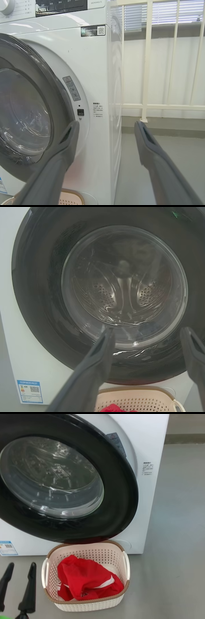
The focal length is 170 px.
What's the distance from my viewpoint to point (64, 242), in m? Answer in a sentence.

Seen from the camera, point (64, 242) lies at a depth of 0.398 meters.

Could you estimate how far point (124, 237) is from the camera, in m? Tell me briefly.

The depth of point (124, 237) is 0.407 meters.

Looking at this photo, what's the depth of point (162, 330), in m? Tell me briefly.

Point (162, 330) lies at roughly 0.479 meters from the camera.

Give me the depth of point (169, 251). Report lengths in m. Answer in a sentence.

Seen from the camera, point (169, 251) lies at a depth of 0.395 meters.

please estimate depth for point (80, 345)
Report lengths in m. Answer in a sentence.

From where the picture was taken, point (80, 345) is about 0.487 meters away.

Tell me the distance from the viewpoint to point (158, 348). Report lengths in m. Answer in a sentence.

The distance from the camera to point (158, 348) comes out to 0.478 meters.

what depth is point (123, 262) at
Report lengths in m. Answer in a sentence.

Seen from the camera, point (123, 262) lies at a depth of 0.446 meters.

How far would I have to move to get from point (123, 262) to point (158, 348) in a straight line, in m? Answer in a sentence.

Measured point to point, point (123, 262) and point (158, 348) are 0.269 meters apart.

